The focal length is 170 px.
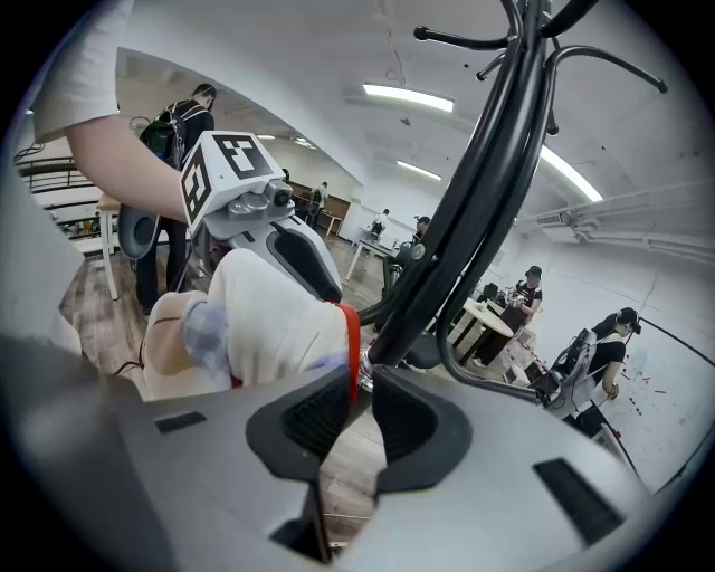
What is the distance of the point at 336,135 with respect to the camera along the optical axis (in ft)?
10.193

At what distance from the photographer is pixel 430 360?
3.552 ft

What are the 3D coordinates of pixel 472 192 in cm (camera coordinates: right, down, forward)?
(7.3, -6.2, 9.4)

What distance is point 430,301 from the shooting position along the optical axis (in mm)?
123

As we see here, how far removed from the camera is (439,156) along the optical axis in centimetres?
337.1

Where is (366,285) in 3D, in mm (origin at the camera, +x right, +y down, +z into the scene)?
(69, 21, 3164)

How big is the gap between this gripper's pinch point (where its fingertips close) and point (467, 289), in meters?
0.097

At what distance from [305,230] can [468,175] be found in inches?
6.65

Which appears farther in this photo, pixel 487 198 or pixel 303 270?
pixel 303 270

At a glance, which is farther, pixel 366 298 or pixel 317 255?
pixel 366 298

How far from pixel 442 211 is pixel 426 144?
15.256ft

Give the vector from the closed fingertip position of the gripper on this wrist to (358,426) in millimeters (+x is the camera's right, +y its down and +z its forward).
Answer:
(-27, 864, 797)

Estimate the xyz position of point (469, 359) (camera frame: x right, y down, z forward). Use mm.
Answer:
(1618, 1140, 2206)

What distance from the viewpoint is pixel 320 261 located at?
0.580 ft

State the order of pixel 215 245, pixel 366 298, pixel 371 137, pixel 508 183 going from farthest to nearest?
pixel 371 137, pixel 366 298, pixel 215 245, pixel 508 183

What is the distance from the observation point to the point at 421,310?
0.417 ft

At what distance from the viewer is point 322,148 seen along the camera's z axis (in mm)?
2999

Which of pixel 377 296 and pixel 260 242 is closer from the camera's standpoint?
pixel 260 242

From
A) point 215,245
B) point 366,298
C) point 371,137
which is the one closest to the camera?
point 215,245

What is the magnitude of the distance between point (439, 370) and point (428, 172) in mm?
4242

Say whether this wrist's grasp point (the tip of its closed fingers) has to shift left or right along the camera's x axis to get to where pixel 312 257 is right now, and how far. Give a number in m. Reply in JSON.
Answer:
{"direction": "left", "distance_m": 0.049}

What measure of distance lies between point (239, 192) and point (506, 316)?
9.526 ft

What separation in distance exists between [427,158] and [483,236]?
5.077 meters

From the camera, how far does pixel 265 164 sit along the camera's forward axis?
0.449ft

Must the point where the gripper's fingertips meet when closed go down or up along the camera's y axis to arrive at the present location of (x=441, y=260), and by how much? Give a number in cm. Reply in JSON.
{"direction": "up", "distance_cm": 7.0}

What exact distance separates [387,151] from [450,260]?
560.2cm

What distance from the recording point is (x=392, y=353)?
145 mm
